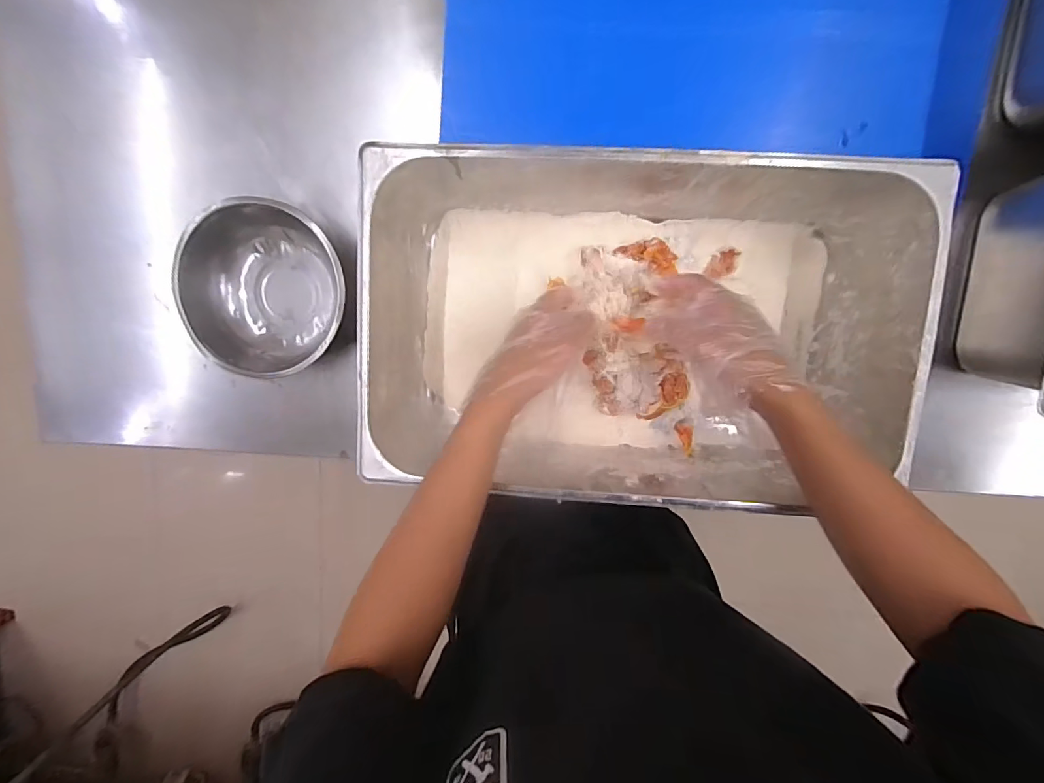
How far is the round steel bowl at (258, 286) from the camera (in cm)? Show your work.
Edge pixels: (258, 197), (258, 378)
Actual size: about 21.8 cm
Apparent size = 378 - 197 = 181 px
Focal length: about 450 px
Distance = focal length * actual size / apparent size = 450 * 21.8 / 181 = 54.2 cm
